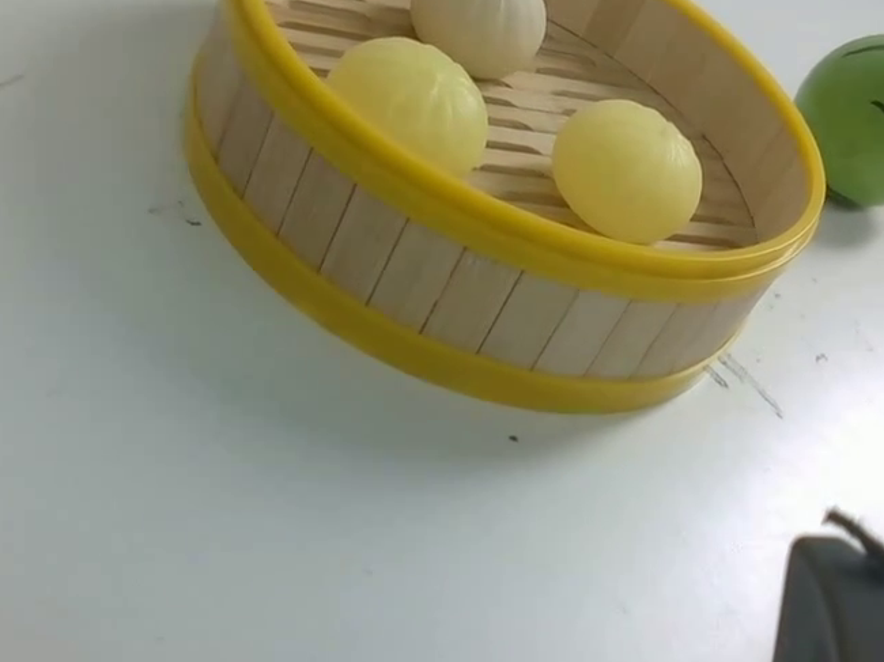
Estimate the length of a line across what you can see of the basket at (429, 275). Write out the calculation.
Physical size: about 19.4 cm
Opposite edges: (219, 16), (768, 290)
Size in pixels = sqrt((768 - 219)^2 + (290 - 16)^2) = 614 px
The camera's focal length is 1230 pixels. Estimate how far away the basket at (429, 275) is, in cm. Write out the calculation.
Depth = focal length * physical size / size in pixels = 1230 * 19.4 / 614 = 38.9 cm
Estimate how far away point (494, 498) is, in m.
0.356
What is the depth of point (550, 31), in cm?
50.4
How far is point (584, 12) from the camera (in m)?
0.502
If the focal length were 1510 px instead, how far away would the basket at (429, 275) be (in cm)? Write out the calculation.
Depth = focal length * physical size / size in pixels = 1510 * 19.4 / 614 = 47.7 cm
